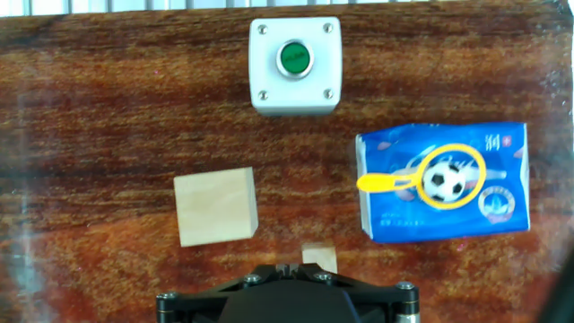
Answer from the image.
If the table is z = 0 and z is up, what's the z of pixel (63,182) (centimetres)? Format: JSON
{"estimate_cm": 0.0}
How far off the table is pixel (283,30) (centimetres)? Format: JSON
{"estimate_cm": 7.5}
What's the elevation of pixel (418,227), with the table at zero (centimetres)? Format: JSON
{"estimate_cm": 3.7}
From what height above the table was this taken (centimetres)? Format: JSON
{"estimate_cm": 40.5}
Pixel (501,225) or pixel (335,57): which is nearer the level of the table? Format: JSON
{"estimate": "pixel (501,225)"}
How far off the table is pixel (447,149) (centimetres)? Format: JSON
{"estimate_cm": 4.7}
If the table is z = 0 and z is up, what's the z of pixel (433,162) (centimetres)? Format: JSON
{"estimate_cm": 4.7}
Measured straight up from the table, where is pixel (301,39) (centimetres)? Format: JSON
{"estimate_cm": 7.8}
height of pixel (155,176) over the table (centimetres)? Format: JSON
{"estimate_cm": 0.0}
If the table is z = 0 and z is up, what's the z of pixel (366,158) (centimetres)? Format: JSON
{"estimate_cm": 4.0}
